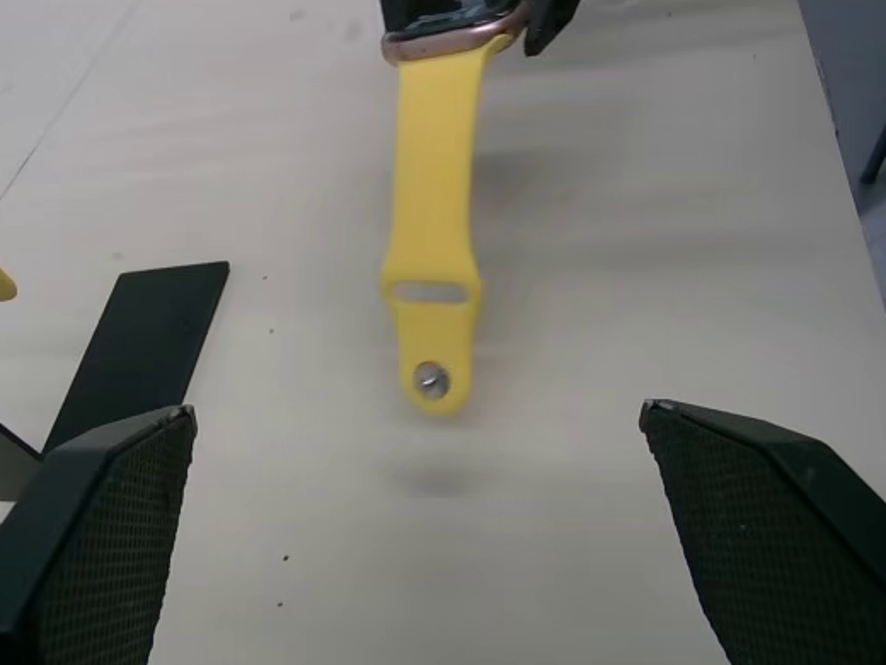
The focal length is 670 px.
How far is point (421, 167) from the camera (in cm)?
17.4
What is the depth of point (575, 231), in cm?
23.7
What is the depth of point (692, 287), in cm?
21.1
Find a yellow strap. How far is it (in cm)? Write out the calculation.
Pixel: (430, 263)
Endpoints: (413, 399), (455, 55)
Apparent size = sqrt((455 - 413)^2 + (399 - 55)^2) = 347 px
Actual size: about 9.2 cm
Distance = focal length * actual size / apparent size = 670 * 9.2 / 347 = 17.8 cm
